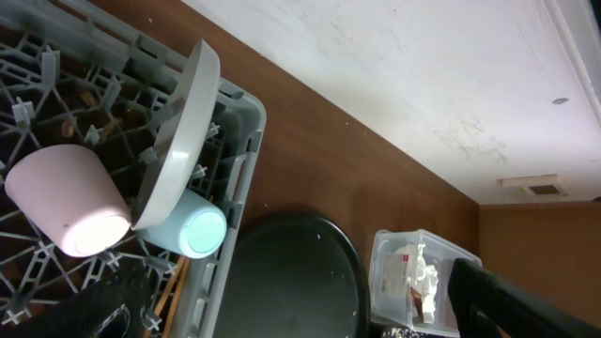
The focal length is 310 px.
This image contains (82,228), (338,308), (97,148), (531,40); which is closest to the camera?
(82,228)

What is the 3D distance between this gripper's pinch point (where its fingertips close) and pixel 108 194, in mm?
241

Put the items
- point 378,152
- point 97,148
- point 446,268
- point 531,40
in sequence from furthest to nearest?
point 446,268
point 378,152
point 531,40
point 97,148

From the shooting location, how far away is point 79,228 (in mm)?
250

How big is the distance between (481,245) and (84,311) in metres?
1.188

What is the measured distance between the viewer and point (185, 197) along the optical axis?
310 millimetres

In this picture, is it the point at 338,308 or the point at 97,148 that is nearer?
the point at 97,148

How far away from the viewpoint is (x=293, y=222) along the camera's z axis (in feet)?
1.695

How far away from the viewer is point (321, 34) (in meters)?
0.467

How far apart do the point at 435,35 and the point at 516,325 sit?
0.446 metres

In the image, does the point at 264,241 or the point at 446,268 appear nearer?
the point at 264,241

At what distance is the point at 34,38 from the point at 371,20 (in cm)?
39.9

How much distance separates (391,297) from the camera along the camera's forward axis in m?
0.585

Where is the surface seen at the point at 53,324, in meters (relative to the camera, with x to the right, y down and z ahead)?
(-0.050, 0.031, 0.061)

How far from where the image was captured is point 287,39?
0.492 m

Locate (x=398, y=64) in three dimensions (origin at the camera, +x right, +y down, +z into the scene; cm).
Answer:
(15.9, -17.2, 49.5)

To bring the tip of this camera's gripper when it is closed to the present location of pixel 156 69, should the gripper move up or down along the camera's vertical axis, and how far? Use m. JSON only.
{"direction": "up", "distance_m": 0.149}

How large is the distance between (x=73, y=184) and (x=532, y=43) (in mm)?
557

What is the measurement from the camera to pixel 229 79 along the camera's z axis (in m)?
0.488

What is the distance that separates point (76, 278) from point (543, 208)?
116.3 centimetres

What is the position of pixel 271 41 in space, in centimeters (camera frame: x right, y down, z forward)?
(-4.9, -21.2, 50.3)

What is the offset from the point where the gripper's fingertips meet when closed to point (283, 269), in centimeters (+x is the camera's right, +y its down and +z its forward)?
(-2.9, 13.0, 40.2)

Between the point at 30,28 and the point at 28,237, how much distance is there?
212 mm

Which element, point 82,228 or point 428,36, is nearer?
point 82,228

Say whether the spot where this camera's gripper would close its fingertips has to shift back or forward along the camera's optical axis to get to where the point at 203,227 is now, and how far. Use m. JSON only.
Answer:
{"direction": "forward", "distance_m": 0.218}

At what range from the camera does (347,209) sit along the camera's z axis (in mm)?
624

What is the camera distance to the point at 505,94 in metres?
0.512
